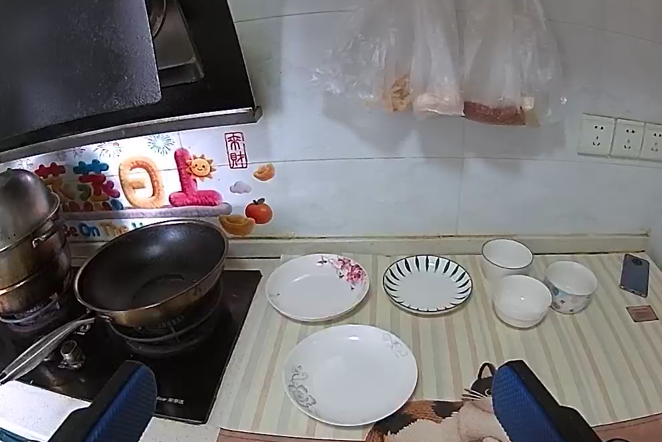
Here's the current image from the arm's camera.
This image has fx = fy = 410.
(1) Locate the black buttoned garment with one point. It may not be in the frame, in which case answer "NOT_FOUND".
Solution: NOT_FOUND
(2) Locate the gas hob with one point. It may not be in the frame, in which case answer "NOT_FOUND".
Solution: 161,363
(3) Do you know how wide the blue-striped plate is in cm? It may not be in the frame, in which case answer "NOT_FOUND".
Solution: 18.3 centimetres
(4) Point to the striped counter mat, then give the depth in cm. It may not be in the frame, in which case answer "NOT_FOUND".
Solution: 619,357, 57.8 centimetres
